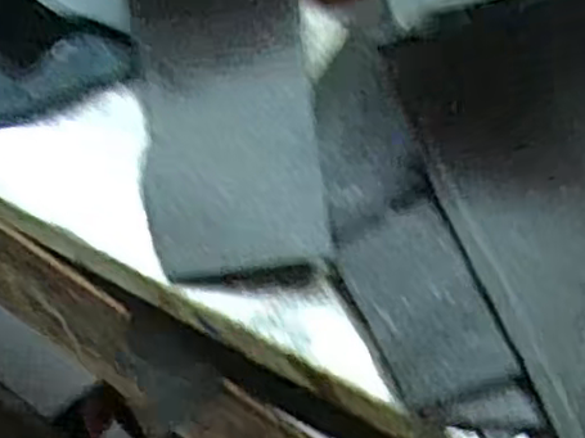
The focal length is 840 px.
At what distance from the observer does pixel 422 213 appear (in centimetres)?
37.4

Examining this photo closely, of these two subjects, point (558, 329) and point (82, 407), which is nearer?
point (558, 329)

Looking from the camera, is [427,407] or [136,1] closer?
[427,407]

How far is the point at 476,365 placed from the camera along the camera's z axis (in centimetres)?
32.7

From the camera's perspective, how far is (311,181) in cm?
39.2

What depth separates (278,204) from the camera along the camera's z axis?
0.385 meters

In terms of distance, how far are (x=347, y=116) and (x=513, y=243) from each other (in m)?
0.105

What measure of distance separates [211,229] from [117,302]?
55 millimetres

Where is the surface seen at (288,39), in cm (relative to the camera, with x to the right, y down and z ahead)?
(-0.2, -9.3, 44.8)

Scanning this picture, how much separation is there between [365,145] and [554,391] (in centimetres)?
14.4

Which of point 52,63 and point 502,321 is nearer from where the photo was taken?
point 502,321

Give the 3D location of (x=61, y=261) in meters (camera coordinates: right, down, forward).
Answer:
(-0.109, 0.020, 0.390)

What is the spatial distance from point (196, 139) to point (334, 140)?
6.8 centimetres

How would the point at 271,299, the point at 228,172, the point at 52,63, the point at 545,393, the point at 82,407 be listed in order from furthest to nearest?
the point at 82,407 > the point at 52,63 > the point at 228,172 > the point at 271,299 > the point at 545,393

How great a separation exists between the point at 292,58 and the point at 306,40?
1.3 centimetres

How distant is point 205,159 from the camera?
405 mm

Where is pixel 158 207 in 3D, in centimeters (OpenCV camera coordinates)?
(-6.2, -0.5, 38.6)

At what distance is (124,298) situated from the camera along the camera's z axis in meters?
0.377

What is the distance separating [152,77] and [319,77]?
0.087 metres

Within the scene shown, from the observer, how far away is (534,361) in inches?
12.92

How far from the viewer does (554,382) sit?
32.3cm

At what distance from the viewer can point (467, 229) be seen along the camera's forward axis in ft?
1.201

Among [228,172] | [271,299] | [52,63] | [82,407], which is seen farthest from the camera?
[82,407]
